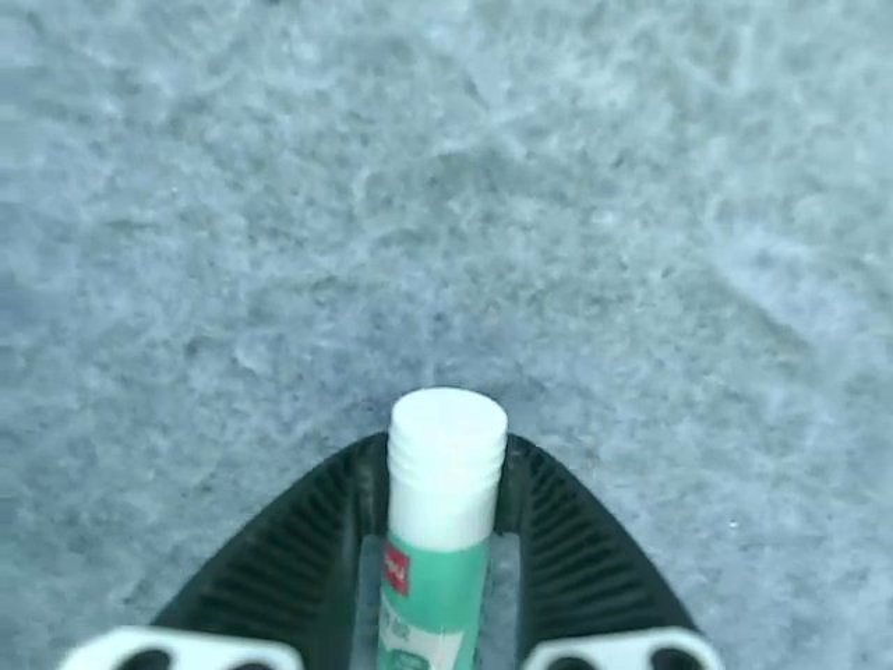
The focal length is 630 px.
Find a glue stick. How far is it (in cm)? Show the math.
Position in the image: (448, 433)
Endpoints: (388, 527), (491, 532)
Size in the image = √((491 − 388)² + (532 − 527)²) = 103 px
Real size ≈ 1.8 cm
Depth = focal length × real size ÷ size in the image = 630 × 1.8 ÷ 103 = 11.0 cm
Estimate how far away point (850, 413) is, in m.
0.116
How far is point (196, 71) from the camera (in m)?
0.099
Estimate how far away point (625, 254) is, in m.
0.108
